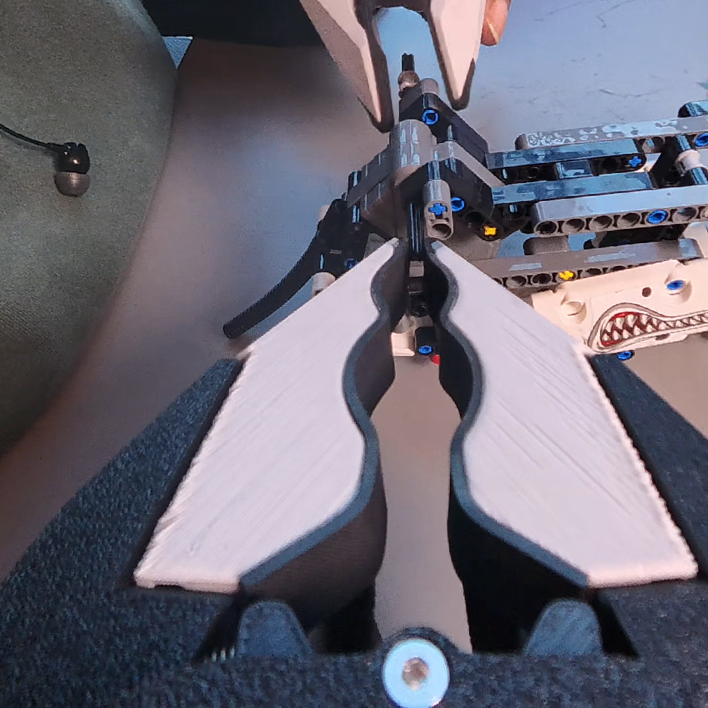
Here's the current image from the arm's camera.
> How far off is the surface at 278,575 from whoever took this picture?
roughly 6.8 centimetres
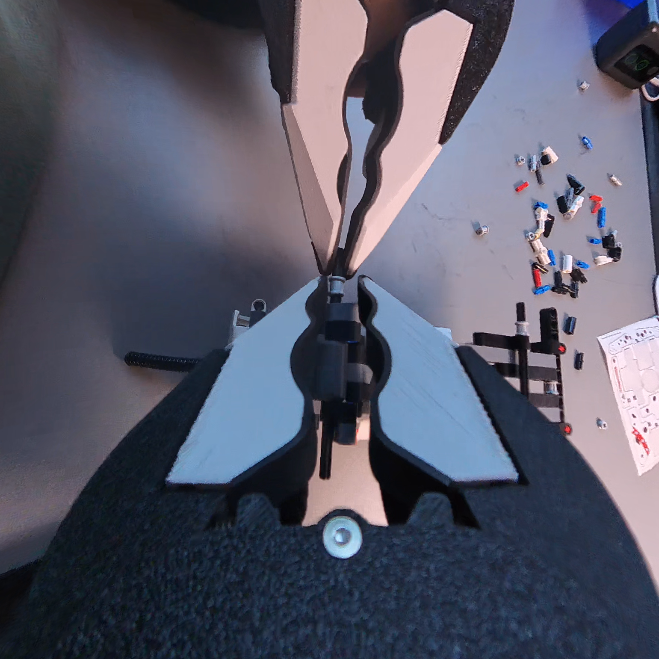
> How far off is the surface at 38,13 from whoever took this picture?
roughly 17.6 centimetres
